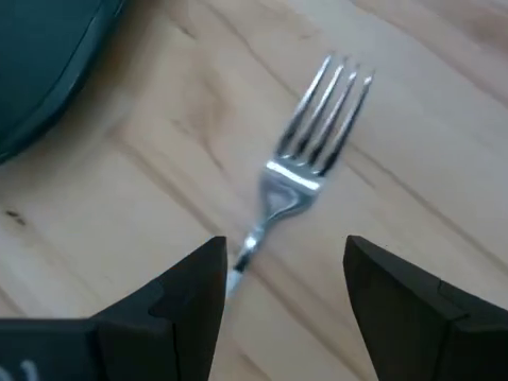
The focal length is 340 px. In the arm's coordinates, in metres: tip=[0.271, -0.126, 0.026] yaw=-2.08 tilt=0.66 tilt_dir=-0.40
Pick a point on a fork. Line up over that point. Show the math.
Fork: pixel (319, 117)
Going straight down, the gripper lands at: (284, 261)
Error right in the picture ≈ 0.019 m
Error up in the picture ≈ 0.069 m
Picture right, in the arm's axes = (cos(yaw), sin(yaw)) = (cos(-2.08), sin(-2.08)) = (-0.487, -0.873)
Picture up, in the arm's axes = (-sin(yaw), cos(yaw)) = (0.873, -0.487)
Move = error right × picture right + error up × picture up = 0.019 × (-0.487, -0.873) + 0.069 × (0.873, -0.487) = (0.051, -0.050) m
New position = tip + move = (0.271, -0.126) + (0.051, -0.050) = (0.322, -0.176) m
Length of the move = √(0.051² + (-0.050)²) = 0.071 m
Lined up before the move (within 0.02 m)? 0.071 ≥ 0.02, so no
